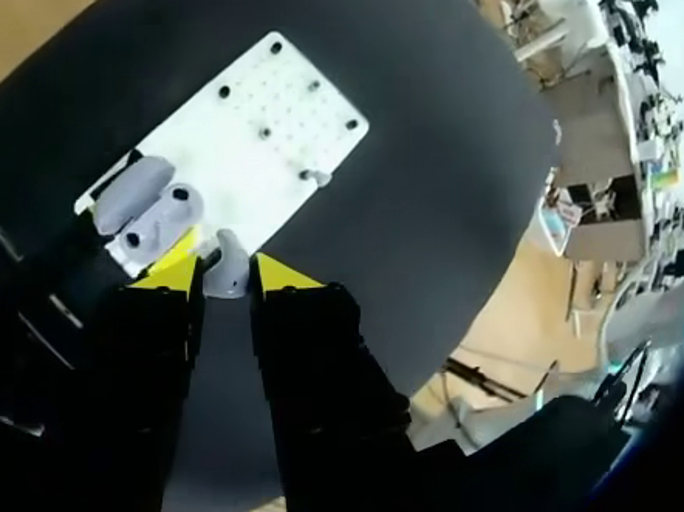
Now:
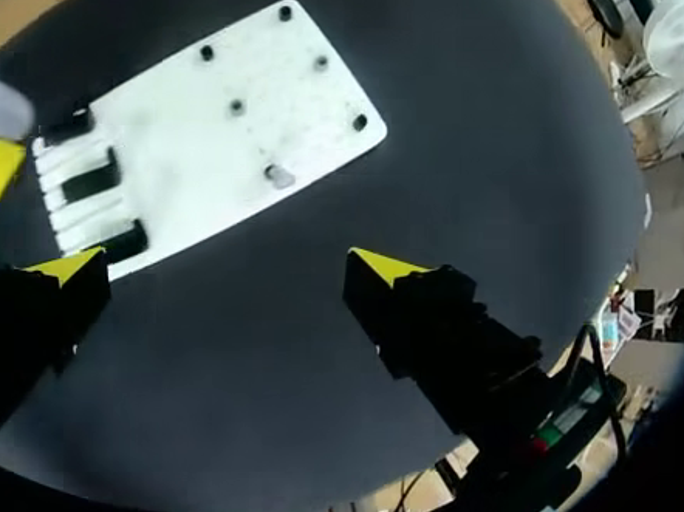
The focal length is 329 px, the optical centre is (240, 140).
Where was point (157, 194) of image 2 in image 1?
[220, 214]
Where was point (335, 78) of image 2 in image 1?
[323, 93]
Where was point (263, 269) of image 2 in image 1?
[314, 244]
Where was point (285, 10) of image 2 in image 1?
[276, 44]
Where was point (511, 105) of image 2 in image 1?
[440, 86]
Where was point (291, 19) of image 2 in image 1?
[281, 50]
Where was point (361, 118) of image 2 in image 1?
[352, 121]
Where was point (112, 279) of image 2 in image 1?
[202, 297]
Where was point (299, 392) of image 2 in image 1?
[360, 320]
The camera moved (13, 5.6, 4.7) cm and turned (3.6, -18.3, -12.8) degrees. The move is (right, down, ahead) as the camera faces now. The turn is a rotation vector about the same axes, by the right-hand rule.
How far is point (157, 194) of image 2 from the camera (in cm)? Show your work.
Match in image 1: (220, 214)
Lens distortion: small
Without the rotation = (220, 214) rotated by (-3.6, 18.3, 12.8) degrees = (307, 244)
Parallax in x = 307 - 157 = 150 px
Pixels from centre = 307 - 240 = 67 px
Depth = (focal length * move right - pixels from centre * move ahead) / parallax = (329 * 13 - 67 * 4.7) / 150 = (4277 - 314.9) / 150 = 3962.1 / 150 = 26.4 cm
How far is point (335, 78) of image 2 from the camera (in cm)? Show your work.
Match in image 1: (323, 93)
Lens distortion: small
Without the rotation = (323, 93) rotated by (-3.6, 18.3, 12.8) degrees = (455, 144)
Parallax in x = 455 - 335 = 120 px
Pixels from centre = 455 - 240 = 215 px
Depth = (focal length * move right - pixels from centre * move ahead) / parallax = (329 * 13 - 215 * 4.7) / 120 = (4277 - 1010.5) / 120 = 3266.5 / 120 = 27.2 cm
